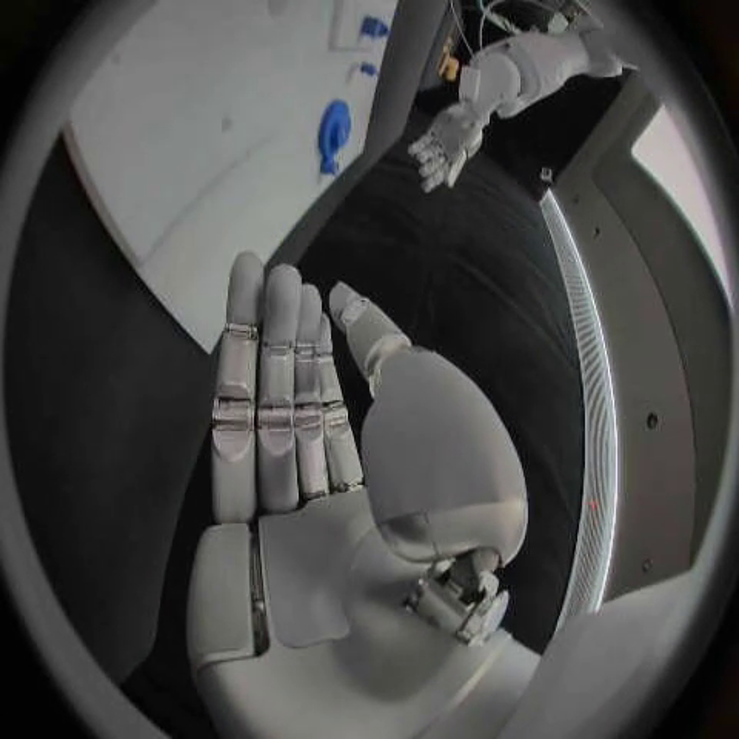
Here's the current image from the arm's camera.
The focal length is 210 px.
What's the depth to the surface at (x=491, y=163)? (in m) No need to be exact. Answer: ~1.80 m
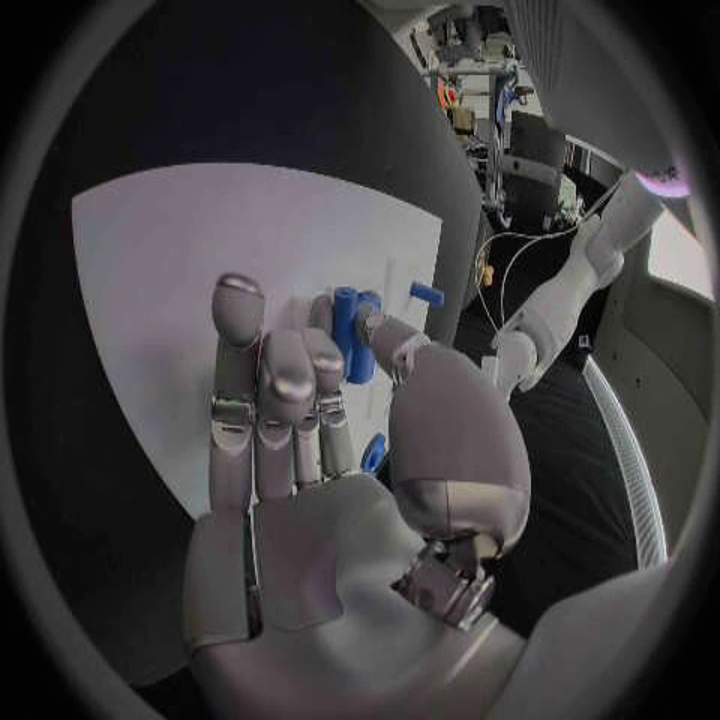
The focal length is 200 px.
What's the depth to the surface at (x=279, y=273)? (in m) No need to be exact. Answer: ~0.12 m
